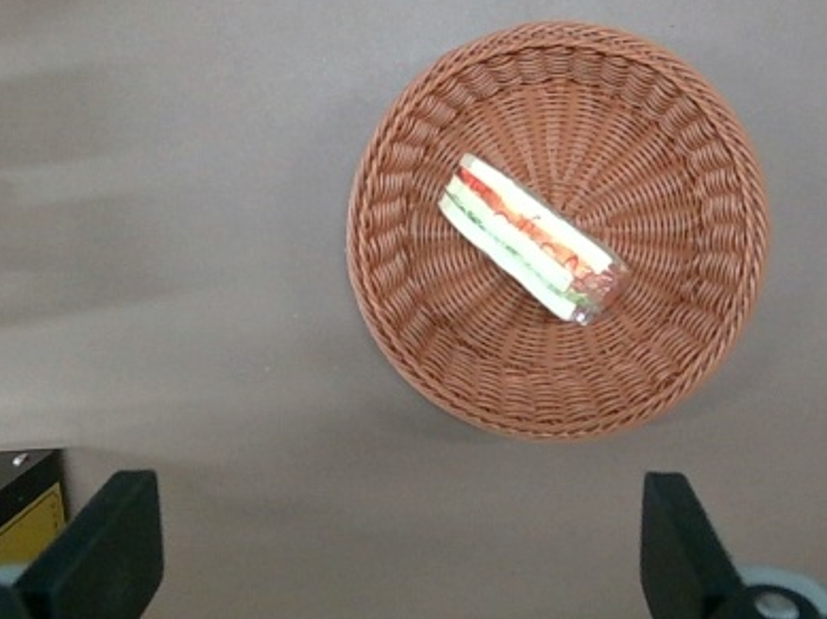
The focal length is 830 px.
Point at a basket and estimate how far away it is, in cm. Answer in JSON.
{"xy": [594, 115], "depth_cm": 60.9}
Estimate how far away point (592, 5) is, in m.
0.61
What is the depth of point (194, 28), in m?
0.62
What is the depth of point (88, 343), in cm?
63.9
